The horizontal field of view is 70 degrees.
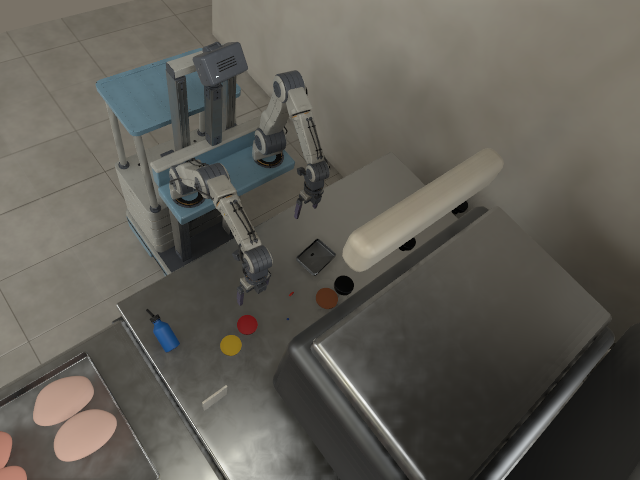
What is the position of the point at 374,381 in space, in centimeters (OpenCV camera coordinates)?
(13.8, 35.8, 114.7)

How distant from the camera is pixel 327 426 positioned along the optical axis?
1.274m

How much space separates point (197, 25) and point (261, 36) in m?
0.891

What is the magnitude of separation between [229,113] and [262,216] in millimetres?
1267

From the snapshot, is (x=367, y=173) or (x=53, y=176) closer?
(x=367, y=173)

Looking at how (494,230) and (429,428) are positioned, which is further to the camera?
(494,230)

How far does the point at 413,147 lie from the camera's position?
2.585 meters

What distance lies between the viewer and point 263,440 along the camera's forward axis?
4.944 ft

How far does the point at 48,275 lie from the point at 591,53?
278.3 centimetres

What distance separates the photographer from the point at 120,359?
156.4 cm

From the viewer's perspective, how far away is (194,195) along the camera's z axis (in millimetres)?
1721

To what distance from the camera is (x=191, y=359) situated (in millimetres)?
1591

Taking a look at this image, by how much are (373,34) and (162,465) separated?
7.212 ft

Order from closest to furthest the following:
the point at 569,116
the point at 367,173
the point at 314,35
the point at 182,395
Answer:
the point at 182,395, the point at 569,116, the point at 367,173, the point at 314,35

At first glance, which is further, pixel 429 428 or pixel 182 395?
pixel 182 395

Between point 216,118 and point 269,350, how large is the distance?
866 mm

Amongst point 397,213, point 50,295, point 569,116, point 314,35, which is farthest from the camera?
point 314,35

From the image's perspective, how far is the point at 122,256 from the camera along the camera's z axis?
2.656 metres

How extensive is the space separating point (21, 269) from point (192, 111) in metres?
1.494

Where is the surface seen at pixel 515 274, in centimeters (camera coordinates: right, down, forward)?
(60.4, 10.7, 140.1)

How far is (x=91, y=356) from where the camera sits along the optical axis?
5.088ft

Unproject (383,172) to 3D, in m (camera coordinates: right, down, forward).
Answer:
(0.308, -0.327, 2.200)

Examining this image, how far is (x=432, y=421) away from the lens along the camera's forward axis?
112.6cm
